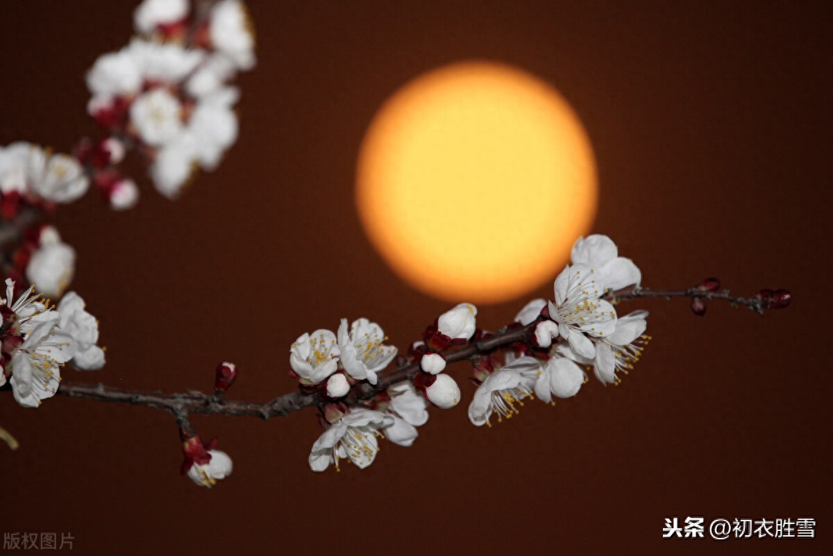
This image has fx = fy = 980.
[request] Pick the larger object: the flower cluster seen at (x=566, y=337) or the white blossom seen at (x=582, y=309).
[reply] The flower cluster.
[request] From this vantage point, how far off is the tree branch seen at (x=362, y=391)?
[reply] 0.26 metres.
